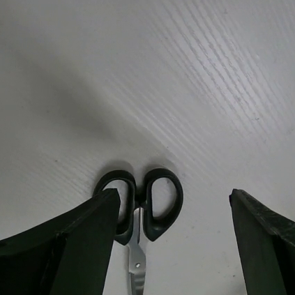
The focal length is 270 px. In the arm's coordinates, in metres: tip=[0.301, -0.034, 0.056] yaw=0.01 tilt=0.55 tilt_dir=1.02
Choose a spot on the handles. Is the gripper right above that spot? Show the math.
Handles: pixel (173, 197)
Spot straight below the gripper: (156, 161)
Gap right in the image ≈ 0.011 m
Gap up in the image ≈ -0.031 m
Image right, in the arm's axes = (cos(yaw), sin(yaw)) = (cos(0.01), sin(0.01)) = (1.000, 0.010)
Image up, in the arm's axes = (-sin(yaw), cos(yaw)) = (-0.010, 1.000)
Move = gap right · image right + gap up · image up = 0.011 · (1.000, 0.010) + (-0.031) · (-0.010, 1.000) = (0.011, -0.031) m
Goal = tip + move = (0.301, -0.034) + (0.011, -0.031) = (0.312, -0.065) m
Distance to move = √(0.011² + (-0.031)²) = 0.033 m
Lined up (within 0.02 m)? 0.033 ≥ 0.02, so no
